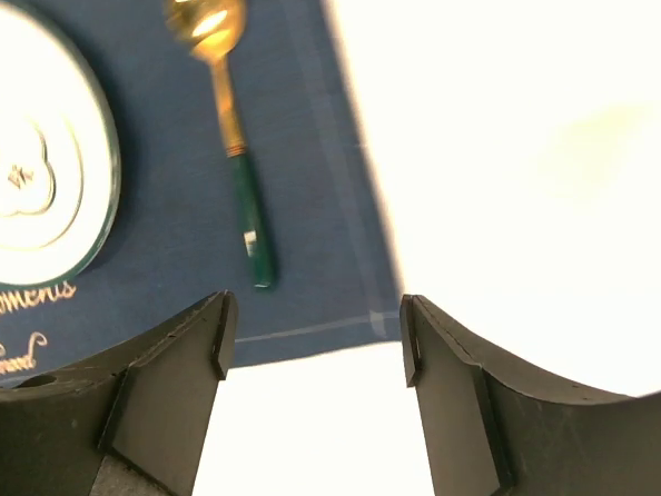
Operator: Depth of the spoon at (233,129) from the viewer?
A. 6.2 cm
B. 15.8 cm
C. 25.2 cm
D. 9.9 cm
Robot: C. 25.2 cm
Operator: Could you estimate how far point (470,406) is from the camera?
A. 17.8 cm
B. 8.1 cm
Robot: B. 8.1 cm
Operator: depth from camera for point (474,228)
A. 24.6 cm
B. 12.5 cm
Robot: A. 24.6 cm
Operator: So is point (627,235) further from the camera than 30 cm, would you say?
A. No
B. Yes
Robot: A. No
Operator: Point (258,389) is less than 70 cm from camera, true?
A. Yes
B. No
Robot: A. Yes
